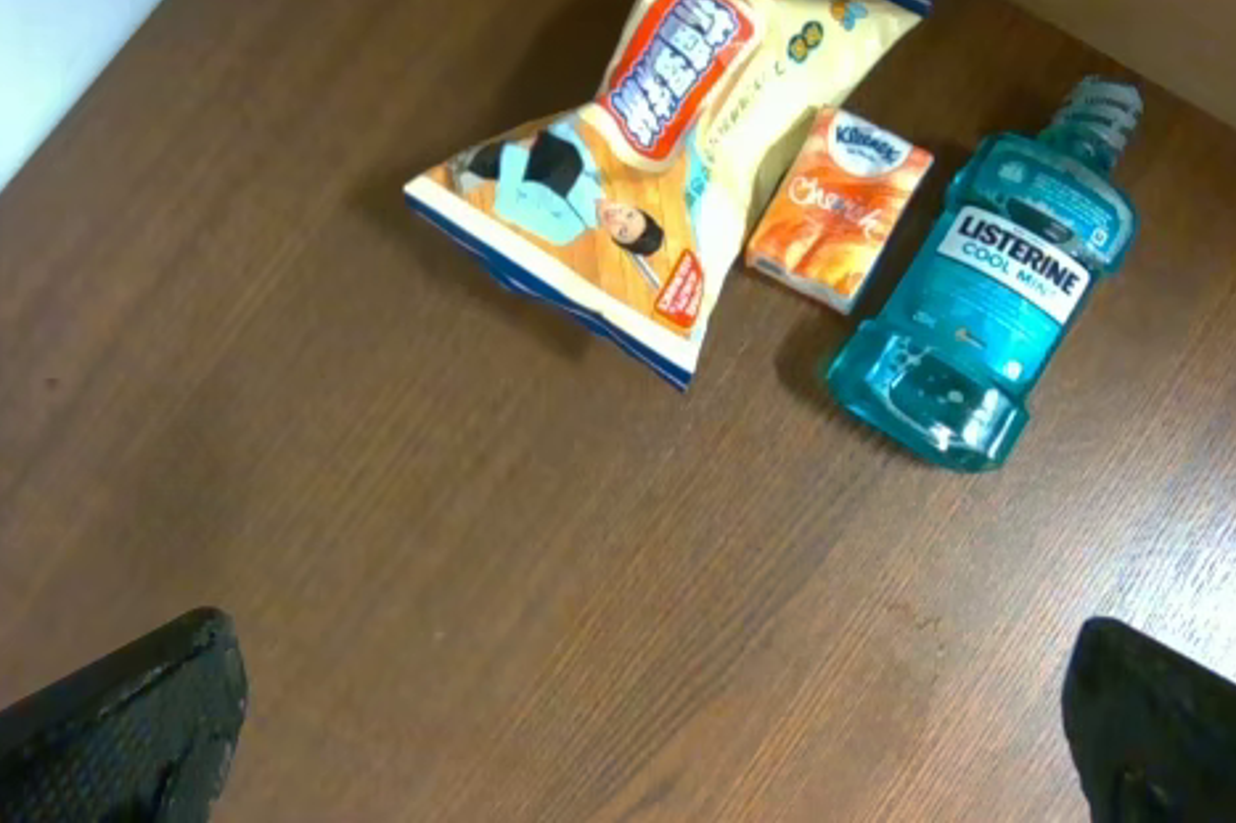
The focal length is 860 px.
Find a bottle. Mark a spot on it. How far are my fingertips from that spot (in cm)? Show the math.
Where the fingertips would meet: at (649, 659), depth ≈ 9.5 cm
Bottle: at (938, 363), depth ≈ 34.3 cm
Forward = object depth − fingertip depth = 34.3 − 9.5 = 24.8 cm
Right of the fingertips ≈ 11.5 cm
Down from the fingertips ≈ -2.7 cm
Total distance = √(forward² + right² + down²) = √(24.8² + 11.5² + (-2.7)²) = 27.5 cm
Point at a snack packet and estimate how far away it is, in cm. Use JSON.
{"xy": [596, 202], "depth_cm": 32.3}
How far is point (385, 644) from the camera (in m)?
0.37
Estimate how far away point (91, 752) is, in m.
0.07
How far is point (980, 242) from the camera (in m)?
0.35
